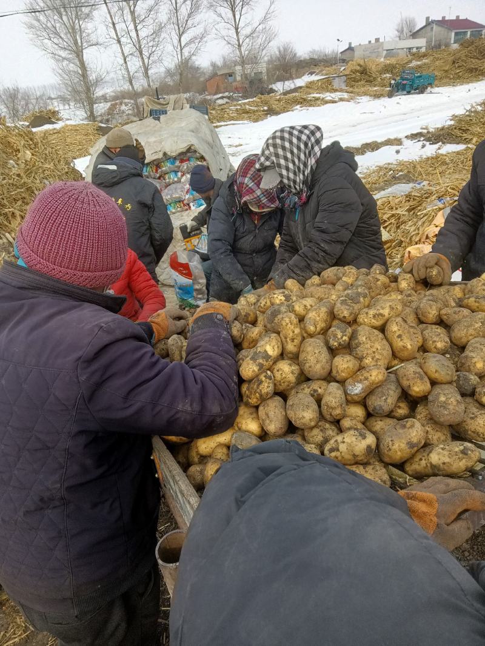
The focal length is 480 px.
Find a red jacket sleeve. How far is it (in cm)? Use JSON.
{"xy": [145, 291], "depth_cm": 208.2}
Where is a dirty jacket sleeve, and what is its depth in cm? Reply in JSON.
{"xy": [160, 381], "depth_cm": 101.0}
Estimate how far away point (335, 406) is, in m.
1.231
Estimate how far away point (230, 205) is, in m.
2.379
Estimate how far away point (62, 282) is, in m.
1.027
